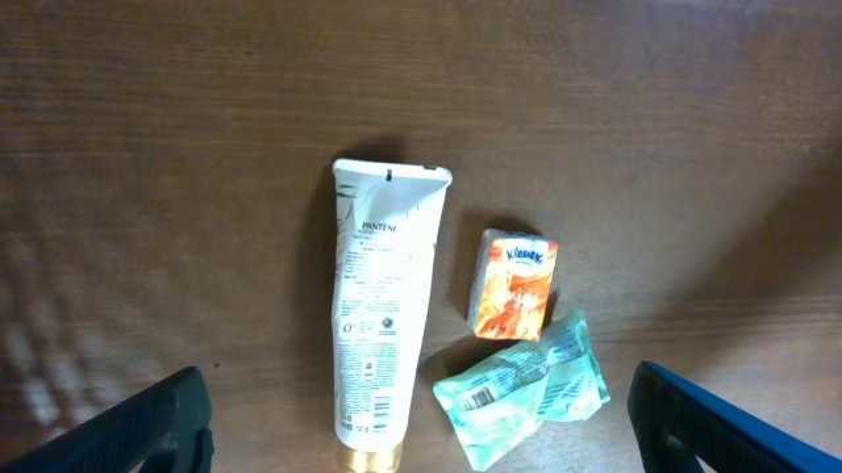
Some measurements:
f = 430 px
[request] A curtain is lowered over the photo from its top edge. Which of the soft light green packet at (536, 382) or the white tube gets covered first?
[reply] the white tube
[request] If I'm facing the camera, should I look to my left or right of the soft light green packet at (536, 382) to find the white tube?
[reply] right
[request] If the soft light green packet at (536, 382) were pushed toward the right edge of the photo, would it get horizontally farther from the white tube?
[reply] yes
